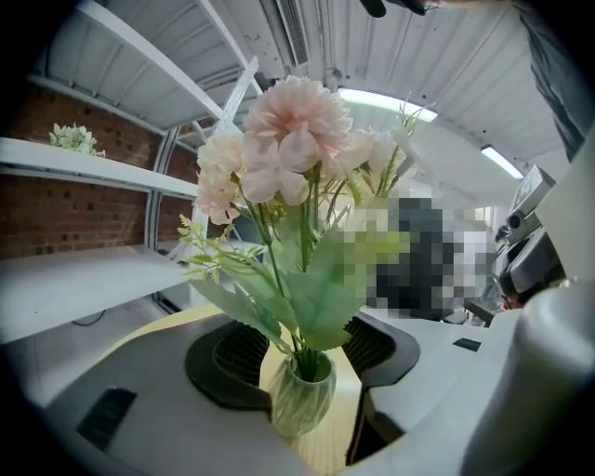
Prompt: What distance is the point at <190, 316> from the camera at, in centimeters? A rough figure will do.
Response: The camera is 22 cm from the point at <190, 316>.

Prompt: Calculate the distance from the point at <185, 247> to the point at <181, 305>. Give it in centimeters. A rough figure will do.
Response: That's roughly 51 cm.

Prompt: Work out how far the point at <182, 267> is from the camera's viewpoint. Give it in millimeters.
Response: It's roughly 598 mm from the lens.

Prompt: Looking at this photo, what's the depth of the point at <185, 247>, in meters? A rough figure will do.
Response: 0.64 m.

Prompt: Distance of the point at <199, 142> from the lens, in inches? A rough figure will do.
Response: I'd say 34 in.

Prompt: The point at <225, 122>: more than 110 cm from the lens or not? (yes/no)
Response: no

